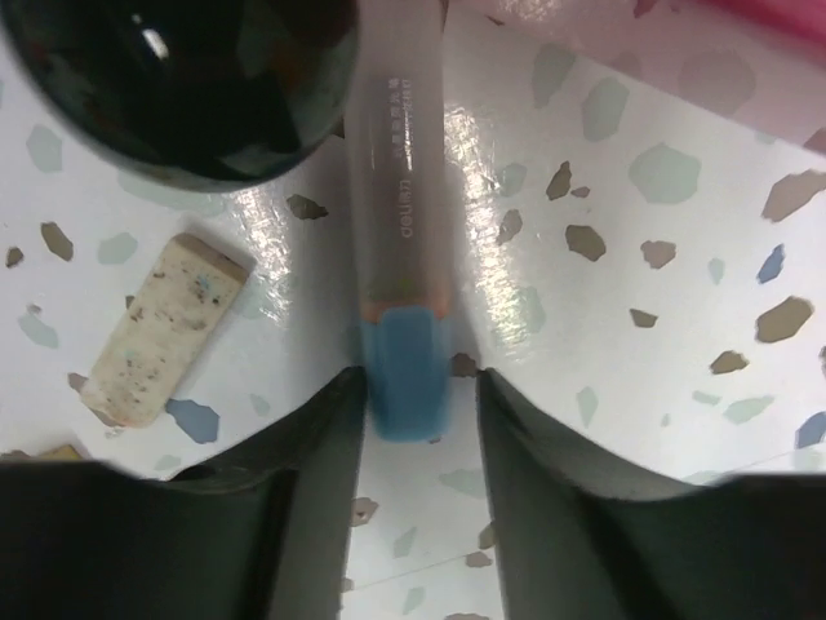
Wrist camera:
Of the left or right border of the picture, which does the worn eraser sit nearer to?
Answer: Left.
Which way, right or left, should you tell someone standing behind the camera and facing the same way to turn so the worn eraser is straight ahead?
Answer: Left.
